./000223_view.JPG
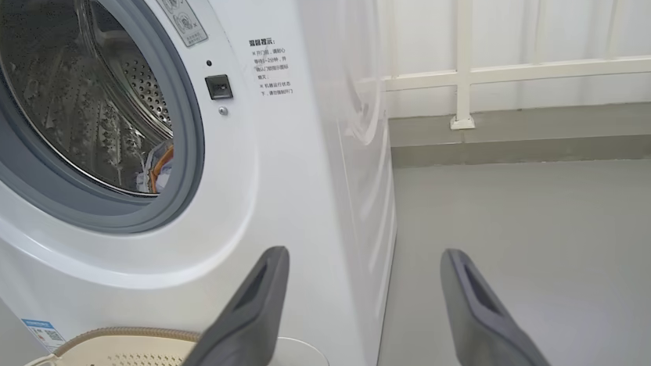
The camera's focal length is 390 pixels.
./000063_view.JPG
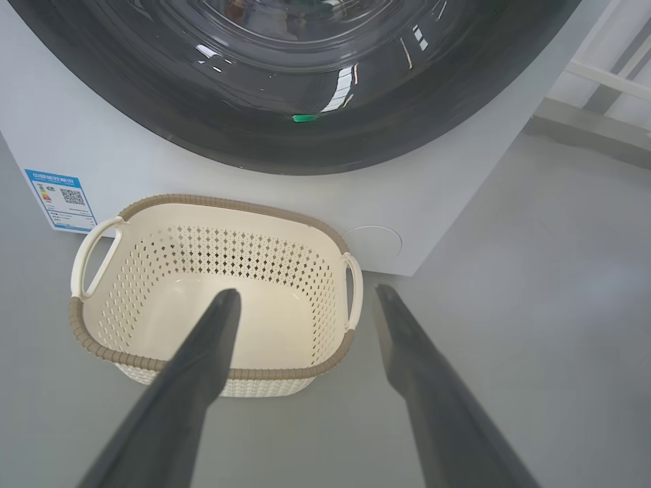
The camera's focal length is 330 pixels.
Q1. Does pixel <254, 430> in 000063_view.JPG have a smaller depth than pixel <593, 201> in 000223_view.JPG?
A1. Yes.

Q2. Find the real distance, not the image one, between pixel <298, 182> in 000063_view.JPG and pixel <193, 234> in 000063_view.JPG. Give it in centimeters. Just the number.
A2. 16.1

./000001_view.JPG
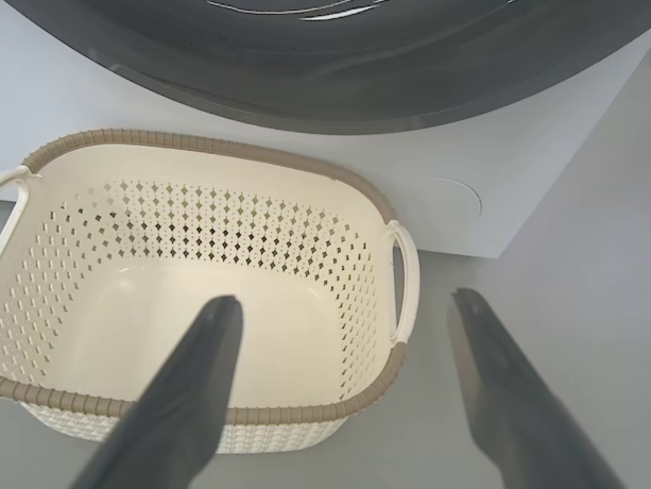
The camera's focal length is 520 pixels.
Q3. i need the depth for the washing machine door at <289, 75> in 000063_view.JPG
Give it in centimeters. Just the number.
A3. 31.7

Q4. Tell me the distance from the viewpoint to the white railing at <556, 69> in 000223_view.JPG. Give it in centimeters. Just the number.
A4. 98.2

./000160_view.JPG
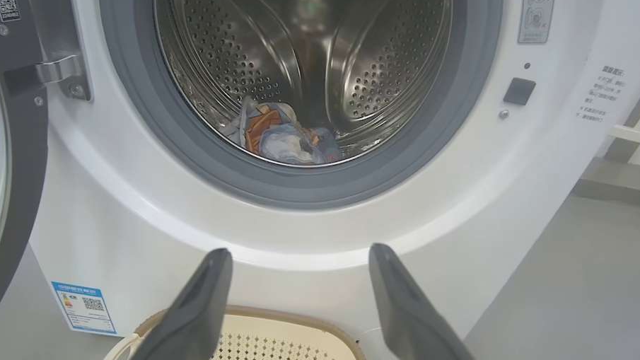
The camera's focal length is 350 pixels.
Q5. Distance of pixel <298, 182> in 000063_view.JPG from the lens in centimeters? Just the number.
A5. 40.6

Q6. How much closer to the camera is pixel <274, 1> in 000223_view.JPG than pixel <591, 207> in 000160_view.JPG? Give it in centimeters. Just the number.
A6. 86.7

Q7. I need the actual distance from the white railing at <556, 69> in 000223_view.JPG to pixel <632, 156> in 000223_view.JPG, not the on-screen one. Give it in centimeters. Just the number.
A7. 31.9

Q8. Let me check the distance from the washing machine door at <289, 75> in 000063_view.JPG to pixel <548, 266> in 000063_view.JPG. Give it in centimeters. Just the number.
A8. 67.2

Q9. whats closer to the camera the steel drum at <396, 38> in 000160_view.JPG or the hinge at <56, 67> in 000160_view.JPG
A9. hinge

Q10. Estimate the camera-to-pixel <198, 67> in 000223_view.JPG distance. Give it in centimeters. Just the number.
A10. 35.1

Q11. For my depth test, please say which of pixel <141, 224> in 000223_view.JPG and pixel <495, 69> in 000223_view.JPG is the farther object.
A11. pixel <495, 69> in 000223_view.JPG

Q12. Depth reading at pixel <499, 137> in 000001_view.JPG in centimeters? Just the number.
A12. 41.3

